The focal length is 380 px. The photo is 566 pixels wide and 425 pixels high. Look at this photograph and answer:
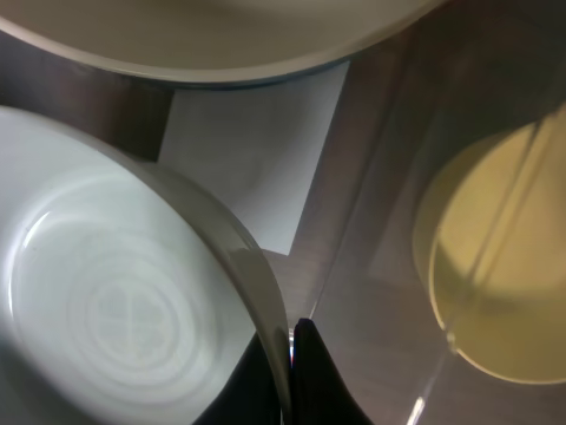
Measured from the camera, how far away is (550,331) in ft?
0.653

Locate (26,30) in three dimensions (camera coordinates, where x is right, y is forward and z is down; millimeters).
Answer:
(-52, 76, -37)

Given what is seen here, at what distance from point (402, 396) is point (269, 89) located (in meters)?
0.185

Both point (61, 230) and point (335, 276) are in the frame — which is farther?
point (335, 276)

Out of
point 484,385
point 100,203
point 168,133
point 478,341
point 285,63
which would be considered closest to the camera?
point 285,63

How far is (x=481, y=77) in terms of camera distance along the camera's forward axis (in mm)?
183

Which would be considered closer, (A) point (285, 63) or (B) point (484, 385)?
(A) point (285, 63)

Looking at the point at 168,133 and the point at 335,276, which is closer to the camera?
the point at 168,133

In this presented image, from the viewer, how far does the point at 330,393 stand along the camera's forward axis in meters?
0.060

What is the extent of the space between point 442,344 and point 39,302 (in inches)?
7.79

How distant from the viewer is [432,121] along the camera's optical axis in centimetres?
18.6

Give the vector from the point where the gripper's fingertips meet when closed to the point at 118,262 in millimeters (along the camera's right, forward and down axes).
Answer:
(-54, 31, -18)

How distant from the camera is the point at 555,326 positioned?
0.201 m

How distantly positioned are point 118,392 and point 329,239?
11.2 centimetres

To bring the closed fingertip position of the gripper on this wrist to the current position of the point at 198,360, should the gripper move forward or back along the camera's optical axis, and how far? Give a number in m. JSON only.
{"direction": "forward", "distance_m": 0.035}

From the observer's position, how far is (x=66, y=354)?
133 millimetres

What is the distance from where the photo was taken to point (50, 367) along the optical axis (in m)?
0.135

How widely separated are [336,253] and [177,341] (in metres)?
0.093

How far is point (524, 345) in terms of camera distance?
19.2cm

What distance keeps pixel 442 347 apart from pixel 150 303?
0.167 meters

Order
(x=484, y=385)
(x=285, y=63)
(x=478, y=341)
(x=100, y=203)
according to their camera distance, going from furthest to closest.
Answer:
1. (x=484, y=385)
2. (x=478, y=341)
3. (x=100, y=203)
4. (x=285, y=63)

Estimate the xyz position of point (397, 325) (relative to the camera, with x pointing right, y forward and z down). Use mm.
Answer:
(63, 209, 62)

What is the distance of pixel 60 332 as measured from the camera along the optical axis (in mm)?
132

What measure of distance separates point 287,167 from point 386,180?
50 mm

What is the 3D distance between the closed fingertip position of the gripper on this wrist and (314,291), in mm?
105

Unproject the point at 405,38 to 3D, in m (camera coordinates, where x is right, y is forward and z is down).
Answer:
(0.057, 0.176, -0.081)

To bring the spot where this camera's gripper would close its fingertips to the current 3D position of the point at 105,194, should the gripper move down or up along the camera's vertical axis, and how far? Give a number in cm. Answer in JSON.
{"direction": "up", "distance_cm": 4.0}
